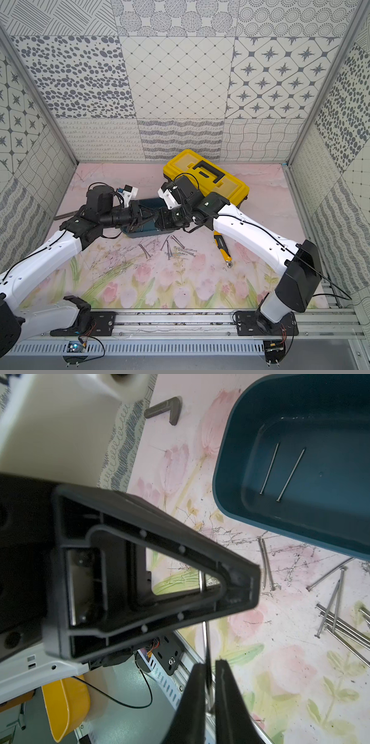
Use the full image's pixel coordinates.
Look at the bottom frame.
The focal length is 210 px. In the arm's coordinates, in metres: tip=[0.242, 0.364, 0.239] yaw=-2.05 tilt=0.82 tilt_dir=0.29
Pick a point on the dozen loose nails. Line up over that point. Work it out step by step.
Dozen loose nails: pixel (368, 640)
Going straight down, the gripper lands at: (310, 609)
Offset right in the picture ≈ 0.059 m
Offset up in the picture ≈ -0.028 m
Picture right, in the arm's axes = (cos(yaw), sin(yaw)) = (cos(-2.05), sin(-2.05)) = (-0.461, -0.887)
Picture up, in the arm's axes = (-sin(yaw), cos(yaw)) = (0.887, -0.461)
Move = offset right × picture right + offset up × picture up = 0.059 × (-0.461, -0.887) + (-0.028) × (0.887, -0.461) = (-0.052, -0.039) m
New position = tip + move = (0.242, 0.364) + (-0.052, -0.039) = (0.190, 0.325) m
Length of the move = √((-0.052)² + (-0.039)²) = 0.065 m
Lined up before moving (within 0.02 m)? 0.065 ≥ 0.02, so no
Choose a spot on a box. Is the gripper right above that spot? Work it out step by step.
Box: pixel (230, 470)
Going straight down, the gripper lands at: (310, 609)
Offset right in the picture ≈ -0.094 m
Offset up in the picture ≈ 0.188 m
Picture right, in the arm's axes = (cos(yaw), sin(yaw)) = (cos(-2.05), sin(-2.05)) = (-0.461, -0.887)
Picture up, in the arm's axes = (-sin(yaw), cos(yaw)) = (0.887, -0.461)
Move = offset right × picture right + offset up × picture up = -0.094 × (-0.461, -0.887) + 0.188 × (0.887, -0.461) = (0.210, -0.003) m
New position = tip + move = (0.242, 0.364) + (0.210, -0.003) = (0.452, 0.361) m
Length of the move = √(0.210² + (-0.003)²) = 0.210 m
Lined up (within 0.02 m)? 0.210 ≥ 0.02, so no
